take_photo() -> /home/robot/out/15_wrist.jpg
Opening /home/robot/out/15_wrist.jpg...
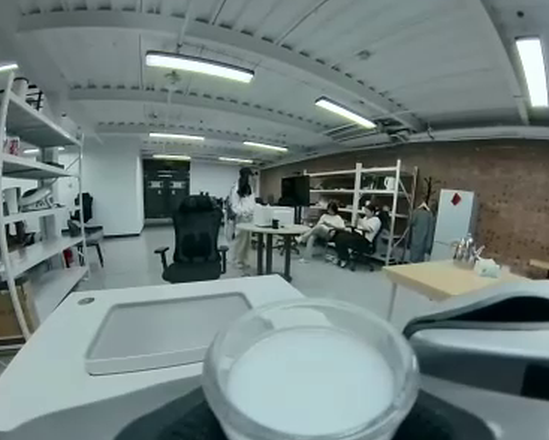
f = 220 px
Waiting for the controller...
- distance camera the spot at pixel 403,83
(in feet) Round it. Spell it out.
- seven feet
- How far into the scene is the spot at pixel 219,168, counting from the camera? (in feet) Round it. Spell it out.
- seventeen feet
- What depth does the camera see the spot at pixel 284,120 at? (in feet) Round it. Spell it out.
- twelve feet
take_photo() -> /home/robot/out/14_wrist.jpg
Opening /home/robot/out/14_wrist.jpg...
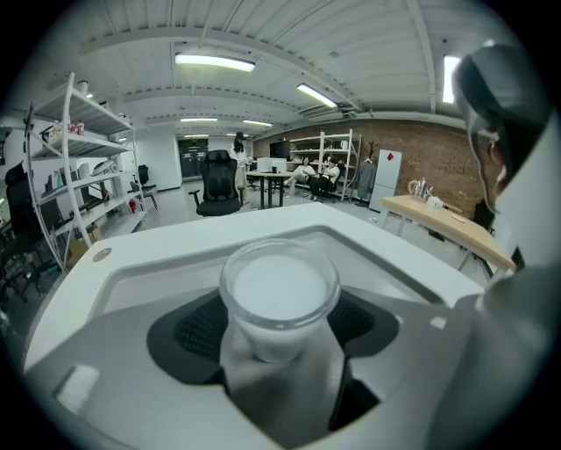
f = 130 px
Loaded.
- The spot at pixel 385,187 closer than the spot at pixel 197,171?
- yes
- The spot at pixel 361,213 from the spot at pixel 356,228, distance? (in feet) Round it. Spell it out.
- eight feet
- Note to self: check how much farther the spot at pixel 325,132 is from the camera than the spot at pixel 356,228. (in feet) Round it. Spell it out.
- nine feet
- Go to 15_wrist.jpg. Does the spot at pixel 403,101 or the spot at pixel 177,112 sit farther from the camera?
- the spot at pixel 177,112
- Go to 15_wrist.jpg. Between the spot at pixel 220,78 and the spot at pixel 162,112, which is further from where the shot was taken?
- the spot at pixel 162,112
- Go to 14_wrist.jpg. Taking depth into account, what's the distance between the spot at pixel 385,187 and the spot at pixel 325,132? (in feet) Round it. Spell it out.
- seven feet
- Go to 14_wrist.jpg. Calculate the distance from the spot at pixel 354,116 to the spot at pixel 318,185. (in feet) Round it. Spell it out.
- six feet
